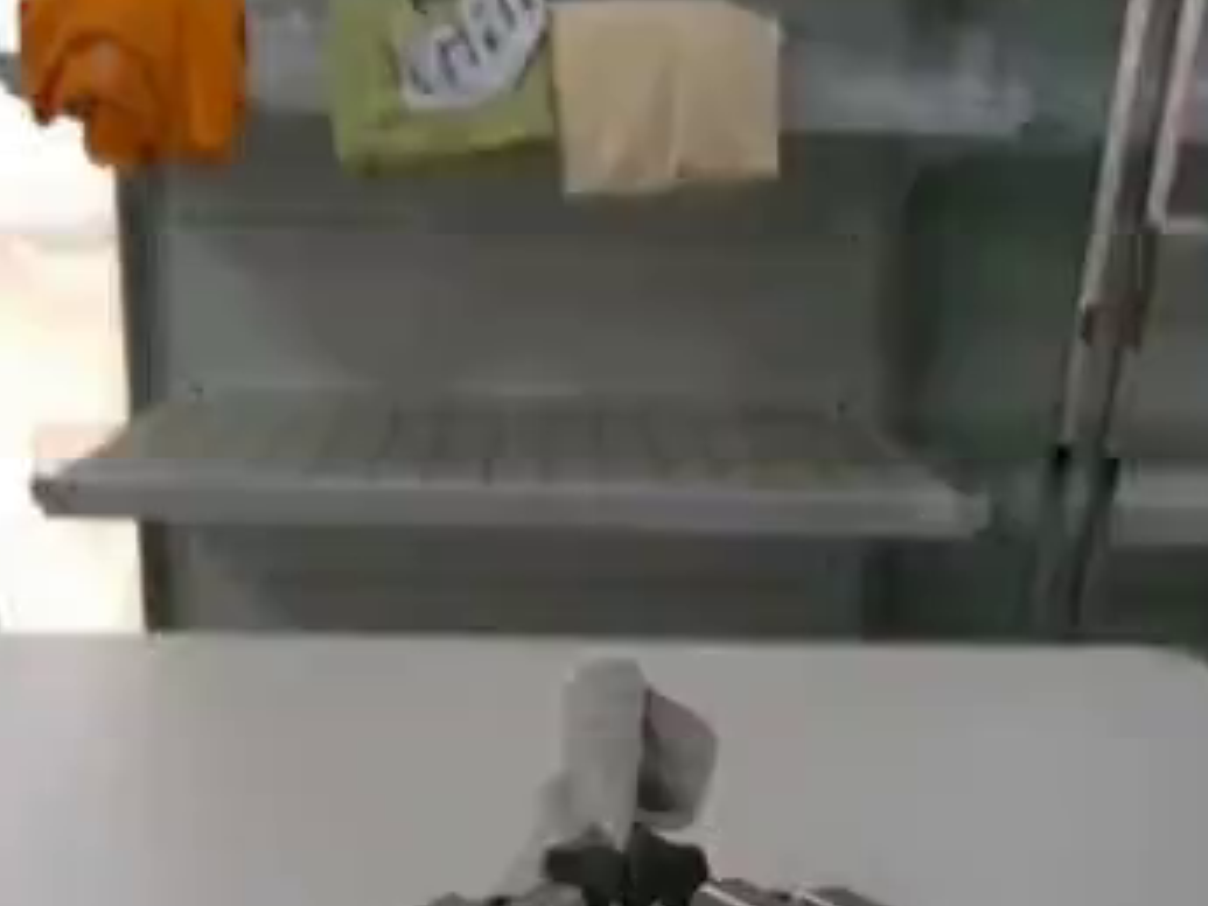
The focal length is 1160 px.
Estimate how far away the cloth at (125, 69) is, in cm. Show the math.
Actual size ≈ 18.5 cm
Edge pixels: (22, 69), (243, 69)
Apparent size = 243 - 22 = 221 px
Distance = focal length · actual size / apparent size = 1160 · 18.5 / 221 = 97.1 cm
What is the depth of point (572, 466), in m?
1.161
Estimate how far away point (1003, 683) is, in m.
0.546
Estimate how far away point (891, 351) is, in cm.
141.5
